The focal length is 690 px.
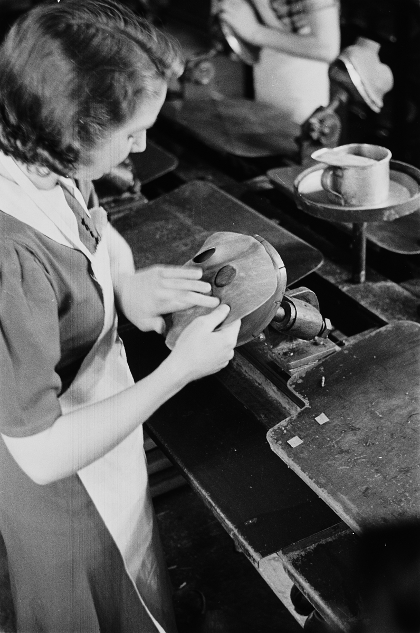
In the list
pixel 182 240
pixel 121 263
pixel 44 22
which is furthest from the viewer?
pixel 182 240

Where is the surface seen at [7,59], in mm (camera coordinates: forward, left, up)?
(973, 286, 363)

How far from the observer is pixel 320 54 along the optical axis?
103 inches

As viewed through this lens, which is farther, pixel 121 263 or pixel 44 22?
pixel 121 263

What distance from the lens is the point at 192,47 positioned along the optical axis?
365 cm

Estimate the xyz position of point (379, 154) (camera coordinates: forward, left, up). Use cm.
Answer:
(178, -44, 42)

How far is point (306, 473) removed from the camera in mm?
1198

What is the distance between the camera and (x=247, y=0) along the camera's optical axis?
2.84m

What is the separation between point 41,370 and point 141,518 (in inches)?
24.2

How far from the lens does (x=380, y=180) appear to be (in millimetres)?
1728

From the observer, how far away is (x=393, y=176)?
1868 millimetres

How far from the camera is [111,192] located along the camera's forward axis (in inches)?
97.2

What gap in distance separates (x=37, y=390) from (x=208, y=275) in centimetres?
40

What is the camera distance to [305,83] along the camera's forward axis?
9.47 feet

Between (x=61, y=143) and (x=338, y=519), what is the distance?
92cm

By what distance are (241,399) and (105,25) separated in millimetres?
946

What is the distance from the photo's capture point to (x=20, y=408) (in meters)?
1.00

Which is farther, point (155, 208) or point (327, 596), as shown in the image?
point (155, 208)

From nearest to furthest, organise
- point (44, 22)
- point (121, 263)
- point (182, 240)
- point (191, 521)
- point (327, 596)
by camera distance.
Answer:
point (44, 22) → point (327, 596) → point (121, 263) → point (182, 240) → point (191, 521)

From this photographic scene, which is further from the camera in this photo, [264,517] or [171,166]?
[171,166]

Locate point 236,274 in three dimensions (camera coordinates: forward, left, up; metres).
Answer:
(1.23, -0.05, 0.08)

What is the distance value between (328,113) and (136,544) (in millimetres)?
1585

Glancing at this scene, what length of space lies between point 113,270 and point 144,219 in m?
0.80
